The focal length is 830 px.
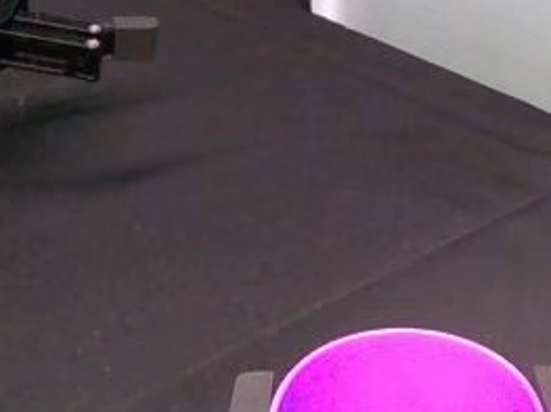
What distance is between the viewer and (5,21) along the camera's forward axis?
33.5 centimetres

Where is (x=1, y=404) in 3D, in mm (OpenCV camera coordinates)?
(-94, 68, 300)

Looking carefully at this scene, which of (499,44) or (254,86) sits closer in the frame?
(254,86)

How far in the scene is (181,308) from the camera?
1.125 ft

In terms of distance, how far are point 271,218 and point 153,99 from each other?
0.16 meters

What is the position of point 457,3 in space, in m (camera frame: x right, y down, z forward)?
(0.210, -0.234, 0.924)

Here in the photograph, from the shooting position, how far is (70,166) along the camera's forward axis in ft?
1.47

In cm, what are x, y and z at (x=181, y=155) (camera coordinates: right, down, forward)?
(-5.1, -2.8, 45.7)

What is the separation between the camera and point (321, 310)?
1.118 feet

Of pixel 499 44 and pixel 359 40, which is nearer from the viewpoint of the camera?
pixel 359 40

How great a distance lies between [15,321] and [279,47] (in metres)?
0.33

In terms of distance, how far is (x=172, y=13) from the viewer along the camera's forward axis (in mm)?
675

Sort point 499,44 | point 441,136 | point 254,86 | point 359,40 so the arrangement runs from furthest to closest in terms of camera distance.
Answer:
point 499,44, point 359,40, point 254,86, point 441,136

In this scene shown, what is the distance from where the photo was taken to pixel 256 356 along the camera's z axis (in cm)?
31.7

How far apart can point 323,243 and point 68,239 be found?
0.12 metres

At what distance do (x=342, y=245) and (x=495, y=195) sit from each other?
0.09m

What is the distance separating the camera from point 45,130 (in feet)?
1.60

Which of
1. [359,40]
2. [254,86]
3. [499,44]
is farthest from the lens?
[499,44]

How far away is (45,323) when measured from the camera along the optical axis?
0.34 m

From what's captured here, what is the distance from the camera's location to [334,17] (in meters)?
1.12

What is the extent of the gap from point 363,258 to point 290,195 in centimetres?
6.5

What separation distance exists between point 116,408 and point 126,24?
0.519 feet

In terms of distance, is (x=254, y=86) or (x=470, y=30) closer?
(x=254, y=86)
